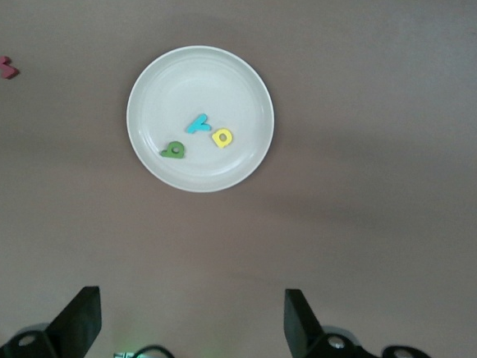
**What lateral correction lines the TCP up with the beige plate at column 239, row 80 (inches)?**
It's 1.7 in right.

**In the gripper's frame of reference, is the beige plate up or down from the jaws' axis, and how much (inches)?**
Moving 6.3 in up aligns it.

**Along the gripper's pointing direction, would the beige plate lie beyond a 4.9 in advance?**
yes

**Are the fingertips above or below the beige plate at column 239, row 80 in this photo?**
In the photo, the fingertips are below the beige plate at column 239, row 80.

